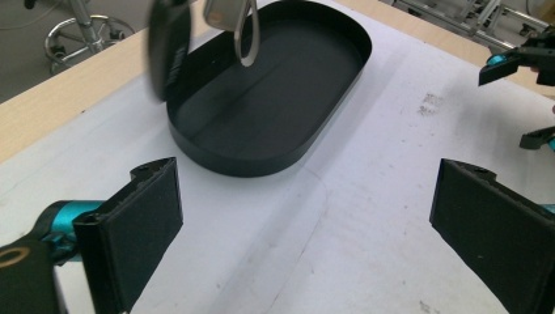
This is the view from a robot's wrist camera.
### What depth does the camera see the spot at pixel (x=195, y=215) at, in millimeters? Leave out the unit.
229

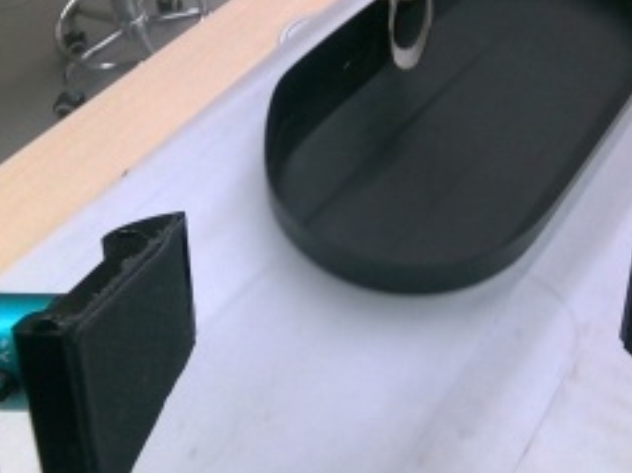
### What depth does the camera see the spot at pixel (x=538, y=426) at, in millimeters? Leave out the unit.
230

